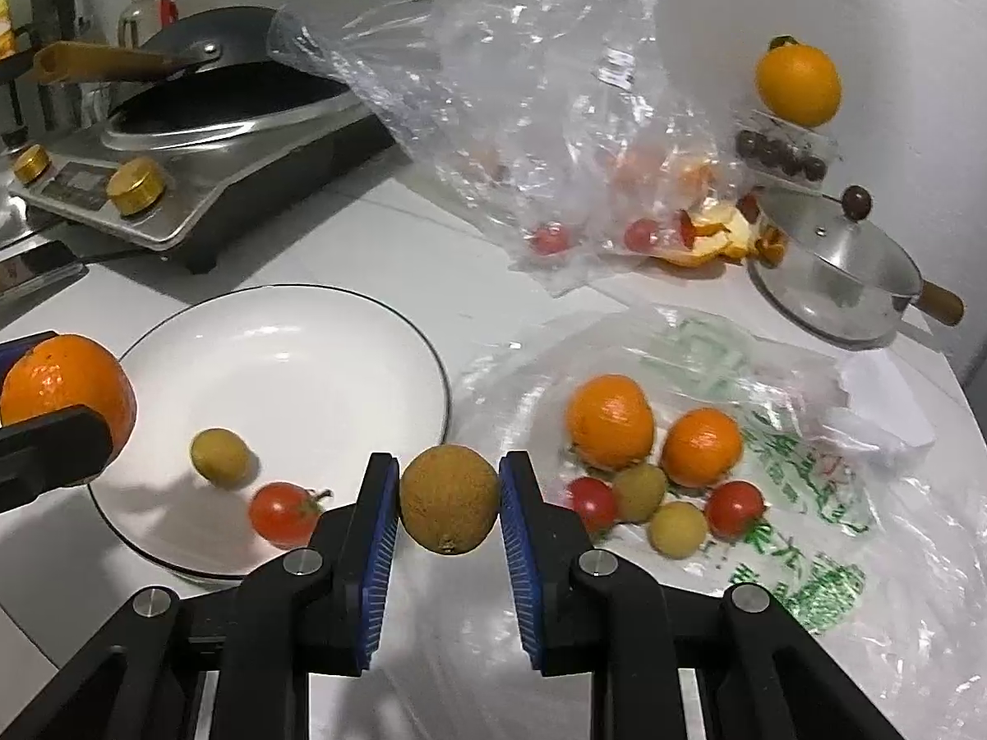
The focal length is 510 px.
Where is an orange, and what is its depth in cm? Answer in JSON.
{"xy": [611, 425], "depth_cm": 20.5}
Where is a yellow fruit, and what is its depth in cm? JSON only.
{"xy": [799, 87], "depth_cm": 36.2}
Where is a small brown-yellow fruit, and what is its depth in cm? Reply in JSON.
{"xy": [447, 487], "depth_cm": 10.9}
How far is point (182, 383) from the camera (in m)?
0.248
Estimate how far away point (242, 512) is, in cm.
19.4
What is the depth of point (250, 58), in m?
0.427
